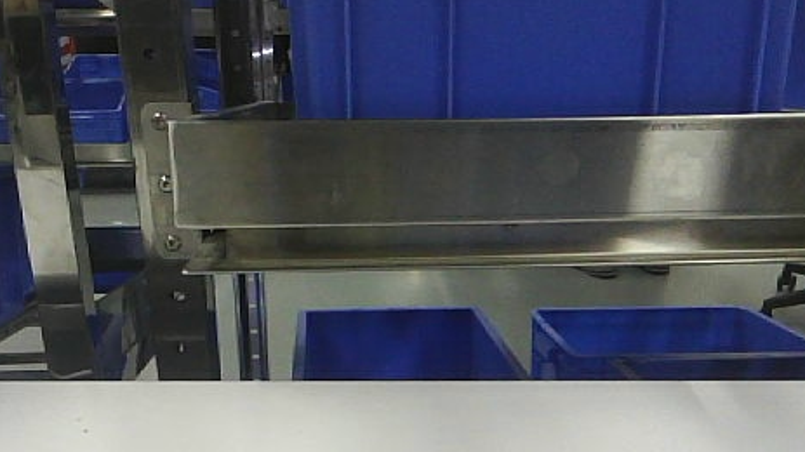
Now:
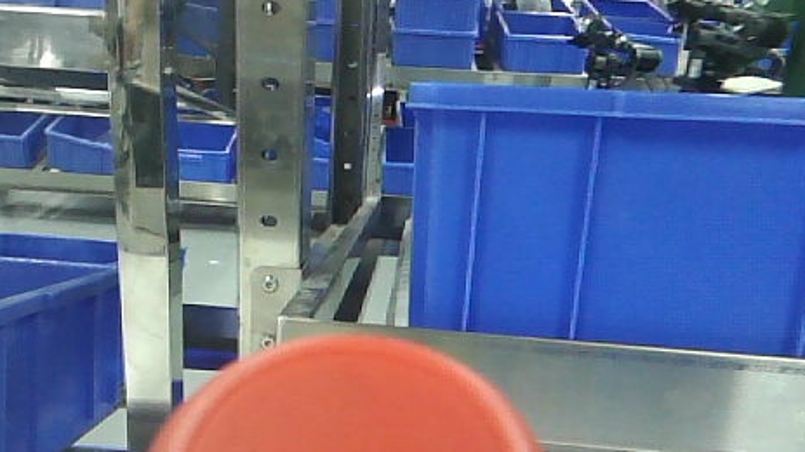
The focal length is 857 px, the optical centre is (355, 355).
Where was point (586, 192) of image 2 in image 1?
out of view
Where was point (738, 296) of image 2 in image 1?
[597, 62]
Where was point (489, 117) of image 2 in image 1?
out of view
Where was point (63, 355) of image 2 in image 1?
out of view
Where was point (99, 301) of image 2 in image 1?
out of view
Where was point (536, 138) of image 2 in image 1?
out of view
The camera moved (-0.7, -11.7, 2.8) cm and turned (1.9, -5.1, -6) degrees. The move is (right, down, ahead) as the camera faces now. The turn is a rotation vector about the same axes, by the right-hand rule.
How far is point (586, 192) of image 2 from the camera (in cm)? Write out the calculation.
In image 1: out of view, so can't triangulate
Depth: about 51.4 cm
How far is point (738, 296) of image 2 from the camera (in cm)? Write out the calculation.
In image 1: (597, 62)
Lens distortion: small
With the camera's turn undone = (597, 62) rotated by (-1.9, 5.1, 6) degrees = (707, 116)
Shift in y = 116 - 296 = -180 px
Pixels from centre = 116 - 355 = -239 px
Depth = (focal length * move down - pixels from centre * move ahead) / shift = (857 * (-11.7) - (-239) * 2.8) / (-180) = (-10026.9 - (-669.2)) / (-180) = -9357.7 / (-180) = 52.0 cm
